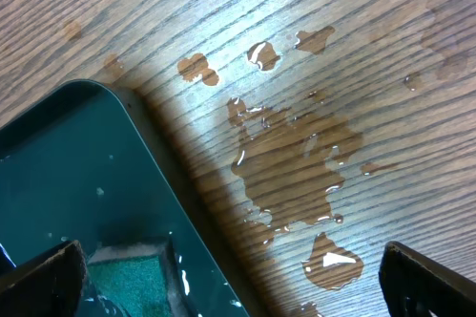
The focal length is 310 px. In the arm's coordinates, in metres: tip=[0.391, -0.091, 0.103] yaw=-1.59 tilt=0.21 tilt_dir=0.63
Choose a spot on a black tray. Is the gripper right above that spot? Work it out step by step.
Black tray: at (53, 183)
Where the gripper would land: (253, 154)
Error right in the image ≈ -0.143 m
Error up in the image ≈ -0.029 m
Image right, in the arm's axes = (cos(yaw), sin(yaw)) = (cos(-1.59), sin(-1.59)) = (-0.019, -1.000)
Image up, in the arm's axes = (-sin(yaw), cos(yaw)) = (1.000, -0.019)
Move = error right × image right + error up × image up = -0.143 × (-0.019, -1.000) + (-0.029) × (1.000, -0.019) = (-0.026, 0.144) m
New position = tip + move = (0.391, -0.091) + (-0.026, 0.144) = (0.365, 0.053) m
Distance to move = √((-0.026)² + 0.144²) = 0.146 m
Lined up (within 0.02 m)? 0.146 ≥ 0.02, so no
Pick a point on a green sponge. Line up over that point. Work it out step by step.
Green sponge: at (128, 279)
Where the gripper would land: (253, 154)
Error right in the image ≈ -0.077 m
Error up in the image ≈ -0.081 m
Image right, in the arm's axes = (cos(yaw), sin(yaw)) = (cos(-1.59), sin(-1.59)) = (-0.019, -1.000)
Image up, in the arm's axes = (-sin(yaw), cos(yaw)) = (1.000, -0.019)
Move = error right × image right + error up × image up = -0.077 × (-0.019, -1.000) + (-0.081) × (1.000, -0.019) = (-0.080, 0.079) m
New position = tip + move = (0.391, -0.091) + (-0.080, 0.079) = (0.311, -0.012) m
Distance to move = √((-0.080)² + 0.079²) = 0.112 m
Already lined up (within 0.02 m)? 0.112 ≥ 0.02, so no
